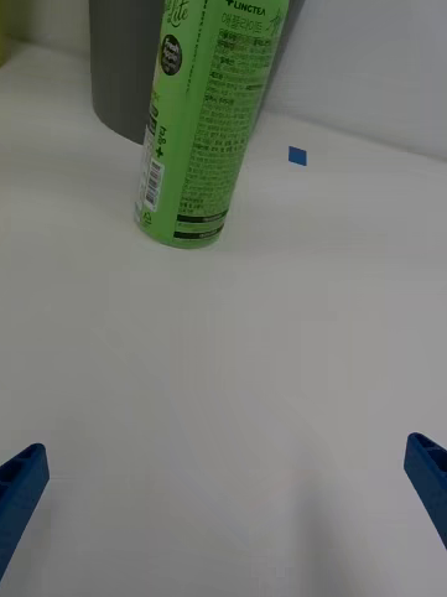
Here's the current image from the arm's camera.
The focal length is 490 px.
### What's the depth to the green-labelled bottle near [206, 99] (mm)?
~261 millimetres

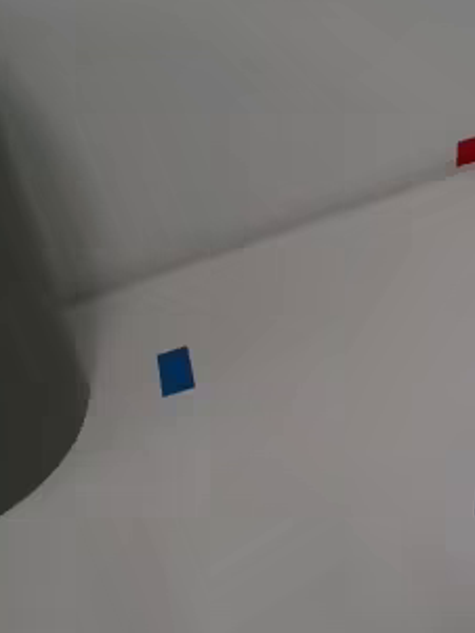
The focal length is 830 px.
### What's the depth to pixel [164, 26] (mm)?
~462 millimetres

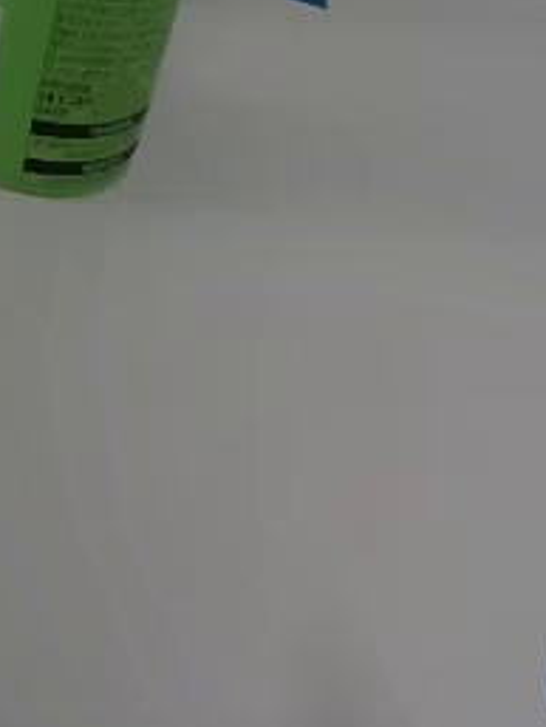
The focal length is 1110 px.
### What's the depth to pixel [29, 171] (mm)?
~313 millimetres

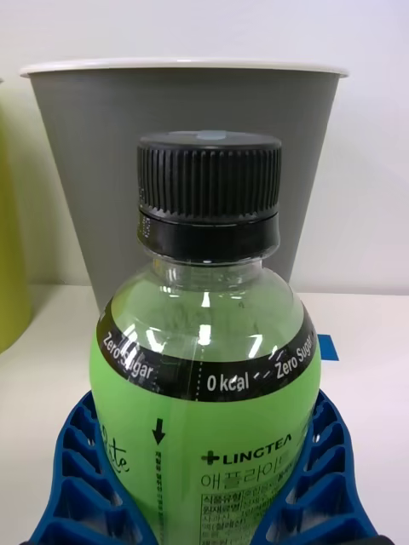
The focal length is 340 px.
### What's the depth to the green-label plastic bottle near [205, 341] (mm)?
~115 millimetres

